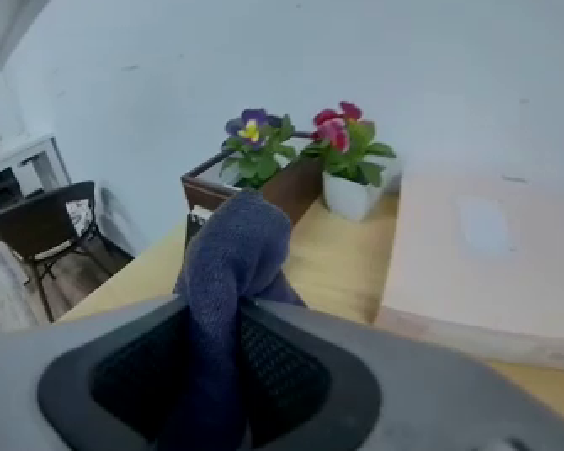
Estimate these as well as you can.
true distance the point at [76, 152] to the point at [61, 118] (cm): 18.3
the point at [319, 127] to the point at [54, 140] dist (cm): 150.4
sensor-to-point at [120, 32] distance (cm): 42.1
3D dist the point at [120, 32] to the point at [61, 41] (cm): 42.9
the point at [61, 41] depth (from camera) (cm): 52.2
